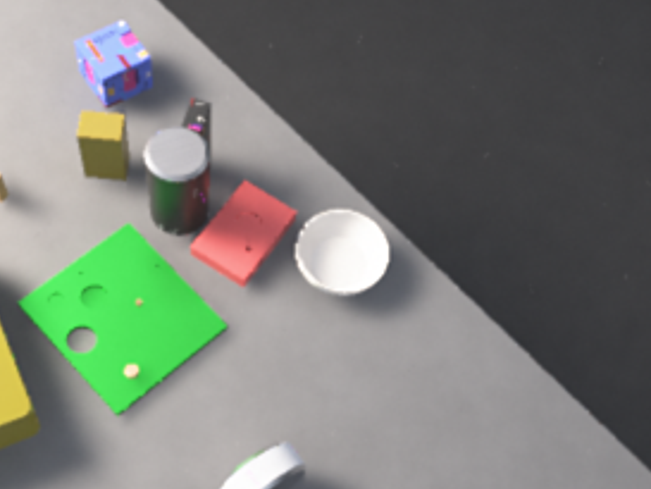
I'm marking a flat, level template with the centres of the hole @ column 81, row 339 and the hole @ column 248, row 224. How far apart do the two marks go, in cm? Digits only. 22.2
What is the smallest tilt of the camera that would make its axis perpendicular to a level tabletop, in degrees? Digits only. 29
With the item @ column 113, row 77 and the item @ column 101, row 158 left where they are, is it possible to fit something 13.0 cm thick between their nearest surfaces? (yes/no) no
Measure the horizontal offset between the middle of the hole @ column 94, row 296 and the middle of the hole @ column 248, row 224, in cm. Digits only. 18.6
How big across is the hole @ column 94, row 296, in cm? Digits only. 2.9
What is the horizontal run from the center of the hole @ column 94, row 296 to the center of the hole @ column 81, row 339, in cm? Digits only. 5.1
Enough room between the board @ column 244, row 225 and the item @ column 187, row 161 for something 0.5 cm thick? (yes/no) yes
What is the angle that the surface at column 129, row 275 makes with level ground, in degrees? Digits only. 0
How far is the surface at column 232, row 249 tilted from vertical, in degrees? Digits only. 89
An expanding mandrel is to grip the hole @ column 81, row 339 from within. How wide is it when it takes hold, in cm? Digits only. 3.2
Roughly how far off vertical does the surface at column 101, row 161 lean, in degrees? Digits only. 0
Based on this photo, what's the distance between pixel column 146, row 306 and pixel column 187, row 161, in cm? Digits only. 16.5
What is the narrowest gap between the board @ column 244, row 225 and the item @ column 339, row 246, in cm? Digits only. 2.1
